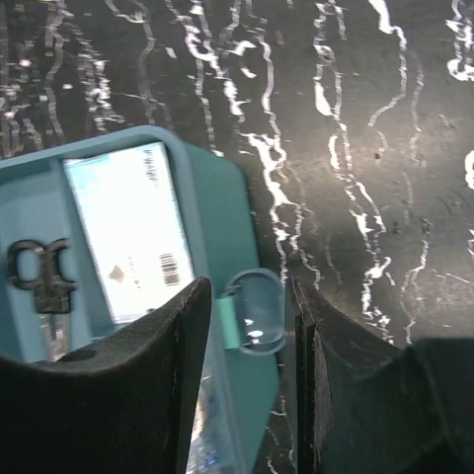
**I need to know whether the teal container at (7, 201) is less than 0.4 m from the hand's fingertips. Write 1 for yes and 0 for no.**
1

